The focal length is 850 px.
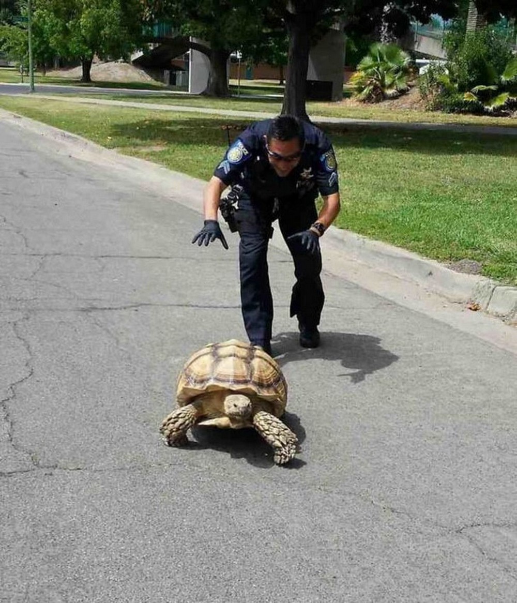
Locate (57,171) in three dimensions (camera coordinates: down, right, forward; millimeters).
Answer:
(-2207, -3431, 14469)

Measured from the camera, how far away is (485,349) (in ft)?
19.4

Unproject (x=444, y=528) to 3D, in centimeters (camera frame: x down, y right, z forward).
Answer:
(93, 76, 347)

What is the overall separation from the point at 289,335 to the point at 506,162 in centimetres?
1083

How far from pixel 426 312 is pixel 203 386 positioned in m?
3.23

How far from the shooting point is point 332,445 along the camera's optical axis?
4.23m

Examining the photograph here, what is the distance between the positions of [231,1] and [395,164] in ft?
24.4

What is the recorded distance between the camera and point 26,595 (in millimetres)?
2920

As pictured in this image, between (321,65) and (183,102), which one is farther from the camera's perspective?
(321,65)

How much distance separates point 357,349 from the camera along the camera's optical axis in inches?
228

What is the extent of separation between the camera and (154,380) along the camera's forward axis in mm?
5023

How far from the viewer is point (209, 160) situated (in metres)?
15.0

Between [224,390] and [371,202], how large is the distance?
7107mm

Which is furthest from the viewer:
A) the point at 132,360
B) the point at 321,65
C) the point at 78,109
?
the point at 321,65

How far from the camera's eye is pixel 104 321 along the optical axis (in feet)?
20.2

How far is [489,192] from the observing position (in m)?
11.8

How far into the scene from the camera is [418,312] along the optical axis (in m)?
6.82

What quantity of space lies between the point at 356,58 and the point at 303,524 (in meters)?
65.8

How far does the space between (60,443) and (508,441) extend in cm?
226

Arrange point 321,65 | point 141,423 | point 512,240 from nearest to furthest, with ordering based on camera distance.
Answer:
point 141,423 → point 512,240 → point 321,65

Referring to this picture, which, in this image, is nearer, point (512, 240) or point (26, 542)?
point (26, 542)

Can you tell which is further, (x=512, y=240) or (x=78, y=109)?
(x=78, y=109)

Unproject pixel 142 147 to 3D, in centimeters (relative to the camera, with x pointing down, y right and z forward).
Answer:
(-310, -233, 1709)
